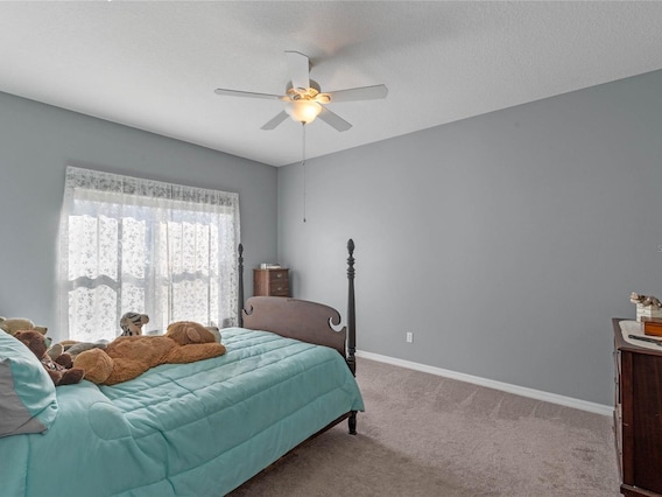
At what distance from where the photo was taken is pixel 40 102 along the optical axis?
3.21 m

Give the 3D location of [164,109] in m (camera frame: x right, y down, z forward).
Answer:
(-1.57, -1.32, 3.37)

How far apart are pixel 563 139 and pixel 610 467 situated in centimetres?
249

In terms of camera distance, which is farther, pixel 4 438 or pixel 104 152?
pixel 104 152

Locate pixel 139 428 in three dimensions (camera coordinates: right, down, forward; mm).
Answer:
(-830, 779, 1541)

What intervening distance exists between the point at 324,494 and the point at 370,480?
11.4 inches

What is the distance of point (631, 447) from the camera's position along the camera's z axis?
6.26 feet

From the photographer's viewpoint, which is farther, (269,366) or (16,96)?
(16,96)

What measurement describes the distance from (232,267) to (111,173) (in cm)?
179

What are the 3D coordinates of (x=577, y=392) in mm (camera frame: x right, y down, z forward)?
(2073, 1211, 3046)

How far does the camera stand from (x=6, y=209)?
3024 mm

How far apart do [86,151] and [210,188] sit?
139 centimetres

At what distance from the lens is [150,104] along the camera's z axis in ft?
10.7

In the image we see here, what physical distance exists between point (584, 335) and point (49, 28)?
14.6ft

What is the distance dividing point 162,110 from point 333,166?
7.08 ft

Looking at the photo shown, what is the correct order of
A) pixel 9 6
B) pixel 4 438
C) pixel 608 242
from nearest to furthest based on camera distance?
pixel 4 438
pixel 9 6
pixel 608 242

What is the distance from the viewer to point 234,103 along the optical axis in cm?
325

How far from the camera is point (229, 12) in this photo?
2084 mm

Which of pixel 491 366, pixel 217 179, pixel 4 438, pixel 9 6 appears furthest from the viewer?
pixel 217 179

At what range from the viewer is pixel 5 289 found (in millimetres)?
3002

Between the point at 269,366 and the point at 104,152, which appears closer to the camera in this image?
the point at 269,366

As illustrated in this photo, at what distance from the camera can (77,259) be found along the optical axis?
3.42m

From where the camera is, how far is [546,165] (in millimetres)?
3233
